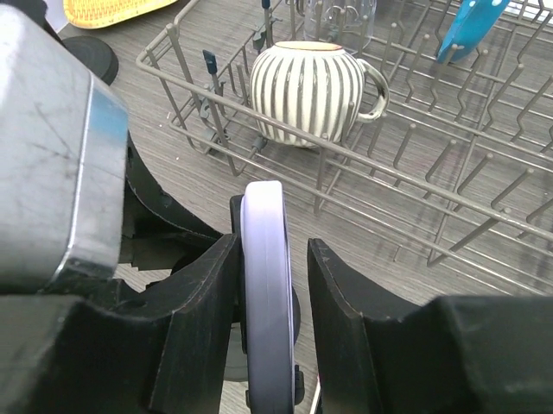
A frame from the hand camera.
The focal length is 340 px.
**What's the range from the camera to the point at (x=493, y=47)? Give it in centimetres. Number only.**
43.6

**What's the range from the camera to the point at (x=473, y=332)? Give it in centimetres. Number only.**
3.1

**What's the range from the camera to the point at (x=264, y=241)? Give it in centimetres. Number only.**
12.2

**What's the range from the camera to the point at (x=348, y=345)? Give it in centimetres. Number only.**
6.4

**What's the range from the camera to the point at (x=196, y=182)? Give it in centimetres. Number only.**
38.4

